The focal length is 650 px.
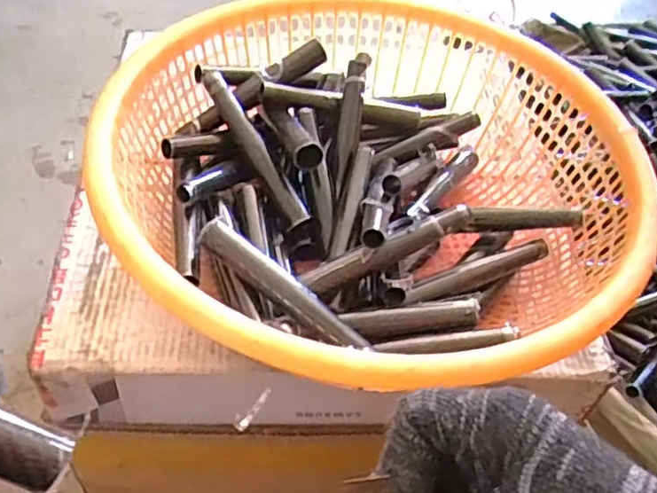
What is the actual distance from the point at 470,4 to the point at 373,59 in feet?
2.788

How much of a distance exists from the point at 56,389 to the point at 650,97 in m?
1.001

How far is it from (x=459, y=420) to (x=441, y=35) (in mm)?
456

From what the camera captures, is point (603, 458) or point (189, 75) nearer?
point (603, 458)

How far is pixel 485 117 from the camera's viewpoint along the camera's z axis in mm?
629

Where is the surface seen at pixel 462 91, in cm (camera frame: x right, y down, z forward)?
(13.0, -15.0, 63.2)

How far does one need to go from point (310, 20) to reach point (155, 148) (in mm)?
195

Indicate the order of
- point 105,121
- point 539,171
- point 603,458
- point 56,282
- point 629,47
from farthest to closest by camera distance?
point 629,47 > point 539,171 > point 56,282 > point 105,121 > point 603,458

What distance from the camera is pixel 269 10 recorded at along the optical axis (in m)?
0.587

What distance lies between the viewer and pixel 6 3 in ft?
4.103

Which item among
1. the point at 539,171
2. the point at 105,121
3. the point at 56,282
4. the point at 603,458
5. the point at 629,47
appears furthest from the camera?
the point at 629,47

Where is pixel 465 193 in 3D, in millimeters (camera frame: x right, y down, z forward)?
(133, -51, 631)

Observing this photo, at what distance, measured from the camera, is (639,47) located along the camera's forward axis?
1225mm

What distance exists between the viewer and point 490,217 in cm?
52.4

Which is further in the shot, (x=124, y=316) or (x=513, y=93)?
(x=513, y=93)

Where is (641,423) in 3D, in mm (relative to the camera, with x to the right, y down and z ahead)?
(361, 204, 746)

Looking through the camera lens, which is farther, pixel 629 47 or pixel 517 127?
pixel 629 47

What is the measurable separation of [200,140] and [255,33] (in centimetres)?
12.5

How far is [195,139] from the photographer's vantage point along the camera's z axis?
535 millimetres

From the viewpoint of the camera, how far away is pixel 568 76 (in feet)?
1.817

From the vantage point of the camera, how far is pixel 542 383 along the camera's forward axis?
1.651ft

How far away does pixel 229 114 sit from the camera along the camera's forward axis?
1.790 feet

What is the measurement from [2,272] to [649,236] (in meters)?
0.777
